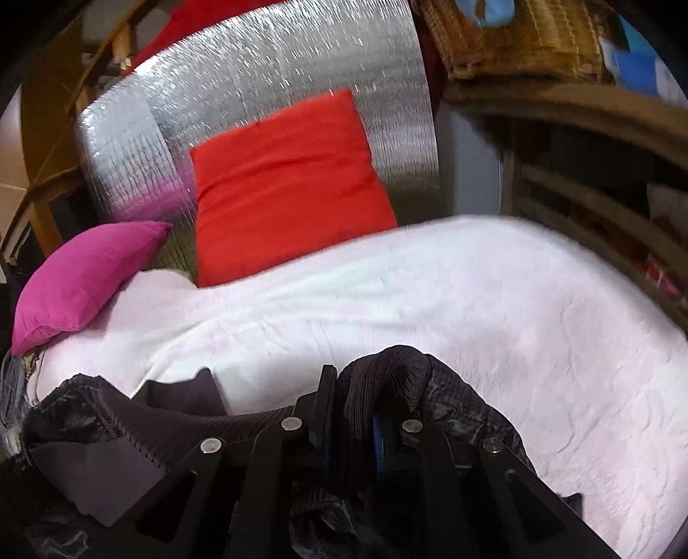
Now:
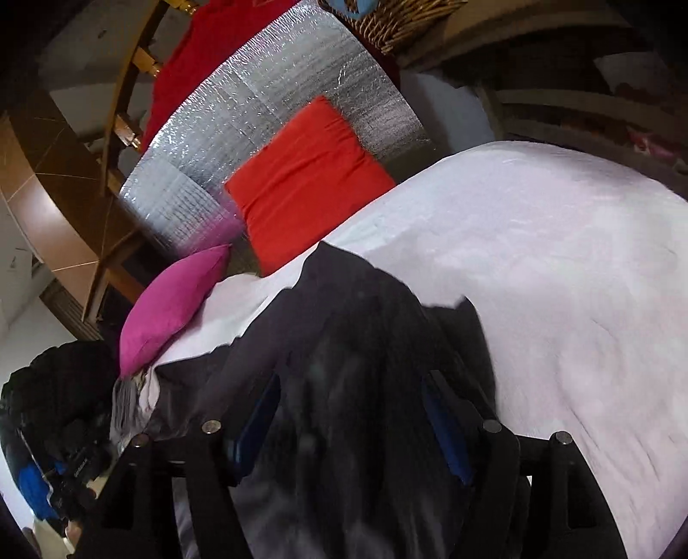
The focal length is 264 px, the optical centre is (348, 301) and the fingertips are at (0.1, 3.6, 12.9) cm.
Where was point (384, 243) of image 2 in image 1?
[399, 318]
